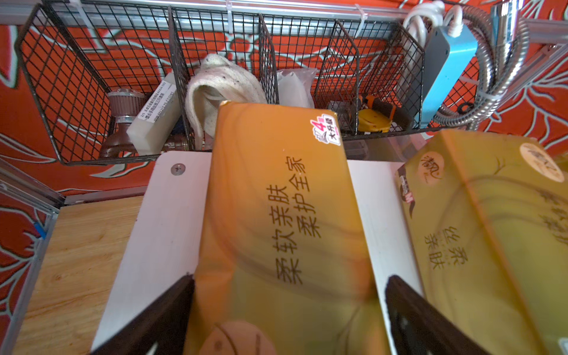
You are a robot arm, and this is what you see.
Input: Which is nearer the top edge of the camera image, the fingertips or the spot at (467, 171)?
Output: The spot at (467, 171) is closer to the top edge than the fingertips.
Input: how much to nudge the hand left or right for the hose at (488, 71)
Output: Maybe 25.0 cm right.
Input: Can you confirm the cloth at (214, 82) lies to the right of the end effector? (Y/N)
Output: N
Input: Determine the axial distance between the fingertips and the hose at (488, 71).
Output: 20.8 cm ahead.
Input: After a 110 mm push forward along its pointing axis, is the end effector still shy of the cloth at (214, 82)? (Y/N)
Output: Y
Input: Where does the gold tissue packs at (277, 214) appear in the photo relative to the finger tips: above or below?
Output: The gold tissue packs at (277, 214) appears above the finger tips in the photo.
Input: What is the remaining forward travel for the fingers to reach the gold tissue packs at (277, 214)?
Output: That'd be 1.0 cm.
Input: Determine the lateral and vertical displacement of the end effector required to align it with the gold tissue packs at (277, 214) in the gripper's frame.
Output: Move 0.4 cm left and 3.1 cm up.
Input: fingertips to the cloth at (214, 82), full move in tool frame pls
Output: Move 6.8 cm left, 7.3 cm up and 14.2 cm forward.
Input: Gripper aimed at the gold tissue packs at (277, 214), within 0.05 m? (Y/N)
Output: Y
